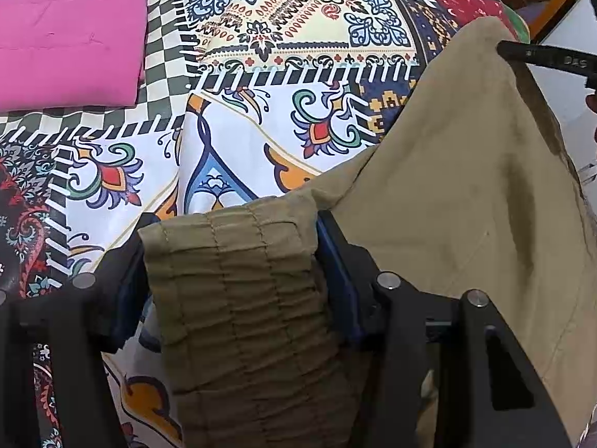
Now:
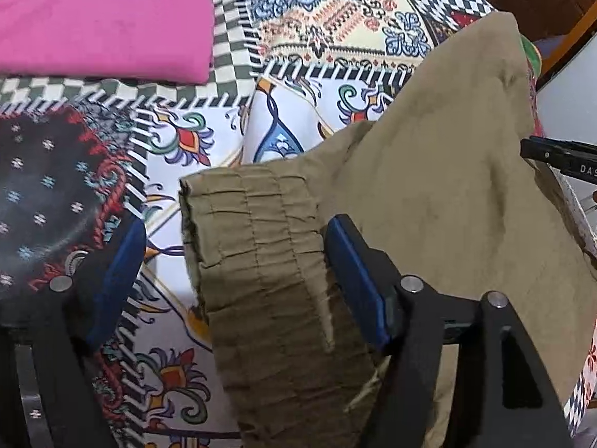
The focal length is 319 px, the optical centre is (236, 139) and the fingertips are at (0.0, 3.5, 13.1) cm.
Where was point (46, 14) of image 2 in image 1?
out of view
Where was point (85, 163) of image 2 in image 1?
[5, 217]
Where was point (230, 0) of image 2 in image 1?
[167, 0]
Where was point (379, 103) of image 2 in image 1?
[345, 108]
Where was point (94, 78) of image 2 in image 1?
[17, 112]
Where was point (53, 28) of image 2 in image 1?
out of view
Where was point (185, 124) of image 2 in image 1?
[110, 158]
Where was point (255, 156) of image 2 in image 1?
[185, 195]
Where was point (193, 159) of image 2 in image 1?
[121, 200]
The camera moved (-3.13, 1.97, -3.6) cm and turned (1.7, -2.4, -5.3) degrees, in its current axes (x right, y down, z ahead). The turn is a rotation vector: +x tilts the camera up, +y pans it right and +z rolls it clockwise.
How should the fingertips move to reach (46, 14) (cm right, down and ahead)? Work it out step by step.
In image 1: out of view, so can't triangulate
Depth: about 23.2 cm
Right of the camera: about -16.9 cm
Down from the camera: about -11.1 cm
From the fingertips = (right, down, depth) - fingertips = (-16.9, -11.1, 23.2) - (0.0, 3.5, 13.1) = (-16.9, -14.6, 10.1) cm
Between the fingers? no
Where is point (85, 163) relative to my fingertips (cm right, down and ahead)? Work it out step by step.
In image 1: (5, 217)
Lens distortion: too large to triangulate
Depth: about 17.2 cm
Right of the camera: about -8.9 cm
Down from the camera: about 1.4 cm
From the fingertips = (right, down, depth) - fingertips = (-8.9, 1.4, 17.2) - (0.0, 3.5, 13.1) = (-8.9, -2.1, 4.1) cm
Between the fingers? no
